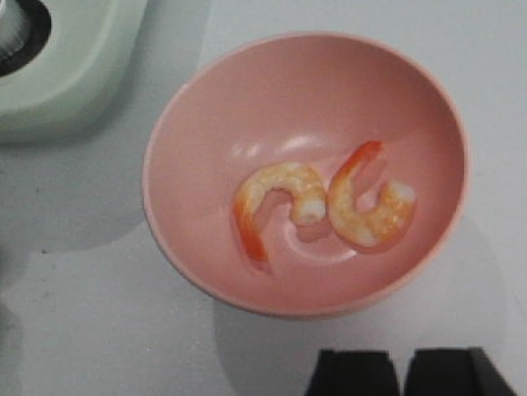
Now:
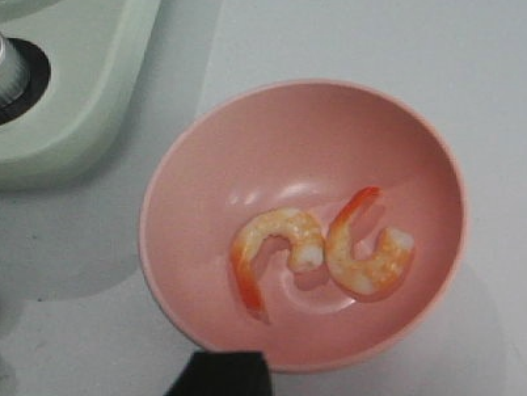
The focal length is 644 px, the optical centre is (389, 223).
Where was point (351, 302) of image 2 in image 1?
[353, 253]
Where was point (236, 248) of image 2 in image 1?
[239, 200]
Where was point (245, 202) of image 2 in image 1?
[248, 155]
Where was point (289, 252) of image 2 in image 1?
[291, 205]
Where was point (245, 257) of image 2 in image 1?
[248, 210]
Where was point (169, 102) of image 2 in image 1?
[170, 57]
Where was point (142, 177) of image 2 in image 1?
[144, 132]
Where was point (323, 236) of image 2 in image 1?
[325, 190]
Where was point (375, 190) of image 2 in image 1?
[377, 144]
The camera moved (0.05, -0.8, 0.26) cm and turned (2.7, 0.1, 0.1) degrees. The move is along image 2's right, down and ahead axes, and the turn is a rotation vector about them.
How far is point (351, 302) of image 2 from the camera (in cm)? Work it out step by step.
In image 1: (353, 253)
Lens distortion: small
With the camera's turn undone = (353, 253) rotated by (-2.7, -0.1, -0.1) degrees = (352, 284)
Shift in y = 284 − 302 = -18 px
Pixels from centre = 284 − 223 = 61 px
Depth = (focal length × move down − pixels from centre × move ahead) ÷ shift = (644 × (-0.8) − 61 × 0.26) ÷ (-18) = (-515.2 − 15.86) ÷ (-18) = -531.06 ÷ (-18) = 29.5 cm
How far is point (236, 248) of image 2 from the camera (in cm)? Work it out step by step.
In image 1: (239, 200)
Lens distortion: small
With the camera's turn undone = (239, 200) rotated by (-2.7, -0.1, -0.1) degrees = (238, 231)
Shift in y = 231 − 248 = -17 px
Pixels from centre = 231 − 223 = 8 px
Depth = (focal length × move down − pixels from centre × move ahead) ÷ shift = (644 × (-0.8) − 8 × 0.26) ÷ (-17) = (-515.2 − 2.08) ÷ (-17) = -517.28 ÷ (-17) = 30.4 cm
